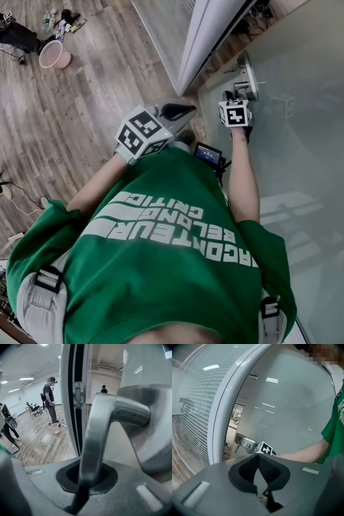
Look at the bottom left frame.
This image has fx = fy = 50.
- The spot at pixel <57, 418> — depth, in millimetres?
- 2155 mm
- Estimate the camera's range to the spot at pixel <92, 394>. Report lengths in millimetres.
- 3788 mm
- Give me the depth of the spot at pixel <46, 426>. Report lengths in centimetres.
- 170.1 cm
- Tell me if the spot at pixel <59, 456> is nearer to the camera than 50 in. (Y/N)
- Y
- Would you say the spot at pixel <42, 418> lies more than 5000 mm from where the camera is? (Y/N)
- N
